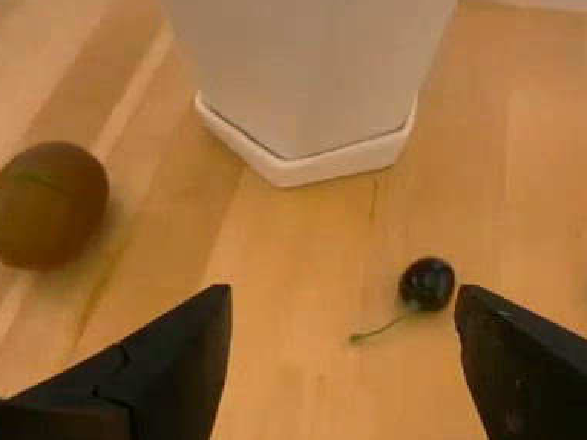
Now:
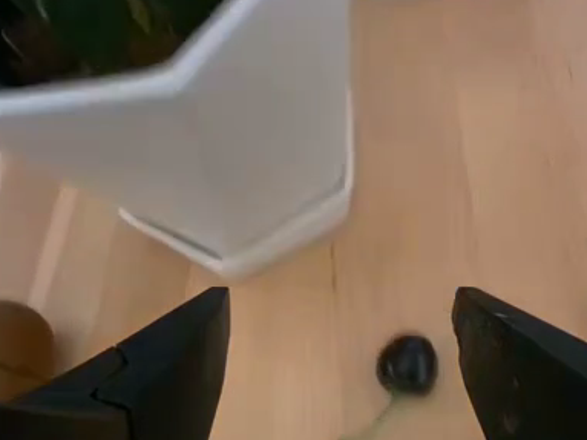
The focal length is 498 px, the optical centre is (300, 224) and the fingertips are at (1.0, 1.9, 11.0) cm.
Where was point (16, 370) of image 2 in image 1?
[75, 199]
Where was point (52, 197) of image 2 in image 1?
[136, 61]
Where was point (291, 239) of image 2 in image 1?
[345, 164]
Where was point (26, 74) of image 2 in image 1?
out of view
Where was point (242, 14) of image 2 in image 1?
out of view
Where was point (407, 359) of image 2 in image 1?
[431, 276]
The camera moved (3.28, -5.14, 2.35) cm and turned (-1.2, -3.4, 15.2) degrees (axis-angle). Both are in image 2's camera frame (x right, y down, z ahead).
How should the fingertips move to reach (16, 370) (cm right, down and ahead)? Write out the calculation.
In image 1: (75, 199)
Lens distortion: small
With the camera's turn undone = (75, 199) rotated by (1.2, 3.4, -15.2) degrees = (109, 244)
Shift in y = 244 - 370 = -126 px
Pixels from centre = 244 - 224 = 20 px
Depth = (focal length * move down - pixels from centre * move ahead) / shift = (498 * (-5.14) - 20 * 2.35) / (-126) = (-2559.72 - 47) / (-126) = -2606.72 / (-126) = 20.7 cm
Right of the camera ~ -12.0 cm
Down from the camera ~ 6.1 cm
From the fingertips = (right, down, depth) - fingertips = (-12.0, 6.1, 20.7) - (1.0, 1.9, 11.0) = (-13.0, 4.2, 9.7) cm
Between the fingers? no
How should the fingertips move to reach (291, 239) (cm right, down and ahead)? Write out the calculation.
In image 1: (345, 164)
Lens distortion: small
With the camera's turn undone = (345, 164) rotated by (1.2, 3.4, -15.2) degrees = (356, 139)
Shift in y = 139 - 239 = -100 px
Pixels from centre = 139 - 224 = -85 px
Depth = (focal length * move down - pixels from centre * move ahead) / shift = (498 * (-5.14) - (-85) * 2.35) / (-100) = (-2559.72 - (-199.75)) / (-100) = -2359.97 / (-100) = 23.6 cm
Right of the camera = (x - centre x) * depth / focal length = (291 - 300) * 23.6 / 498 = -0.4 cm
Down from the camera = (y - centre y) * depth / focal length = (239 - 224) * 23.6 / 498 = 0.7 cm
From the fingertips = (right, down, depth) - fingertips = (-0.4, 0.7, 23.6) - (1.0, 1.9, 11.0) = (-1.4, -1.2, 12.6) cm
Between the fingers? no
